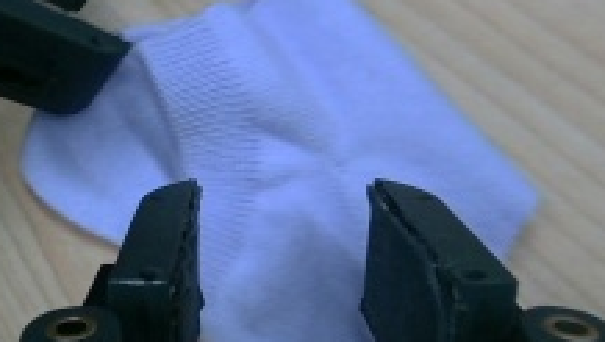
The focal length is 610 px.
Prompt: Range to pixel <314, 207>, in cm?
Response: I'd estimate 13.0 cm.

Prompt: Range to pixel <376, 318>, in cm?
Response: I'd estimate 9.9 cm.

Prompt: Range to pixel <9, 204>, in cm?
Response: I'd estimate 14.6 cm.

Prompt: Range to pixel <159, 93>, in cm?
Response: I'd estimate 13.3 cm.

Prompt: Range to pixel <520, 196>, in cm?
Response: I'd estimate 13.4 cm.

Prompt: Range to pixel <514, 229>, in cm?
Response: I'd estimate 13.3 cm.

